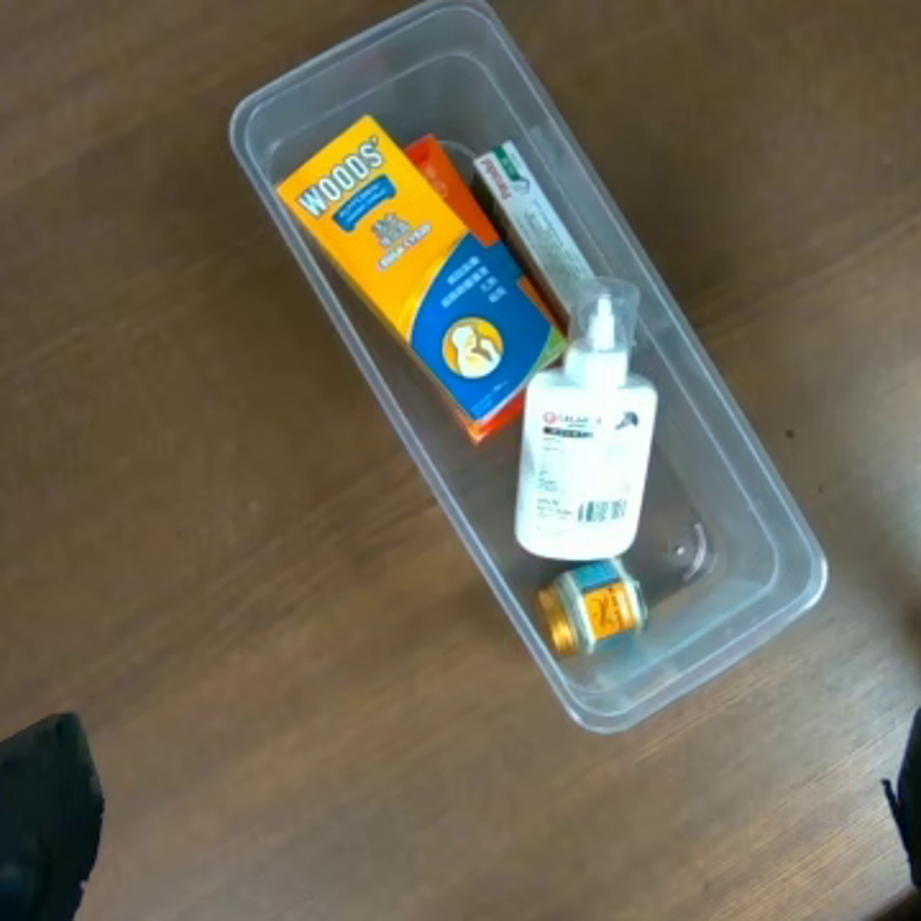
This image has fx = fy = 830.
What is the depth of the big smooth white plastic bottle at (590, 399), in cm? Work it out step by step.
Physical span ~ 13.9 cm
Endpoints: (571, 558), (606, 279)
Span in pixels = sqrt((606 - 571)**2 + (558 - 279)**2) = 281 px
Depth = focal length * physical span / span in pixels = 830 * 13.9 / 281 = 41.1 cm
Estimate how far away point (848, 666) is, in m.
0.464
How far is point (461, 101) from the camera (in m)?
0.432
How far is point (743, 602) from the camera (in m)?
0.394
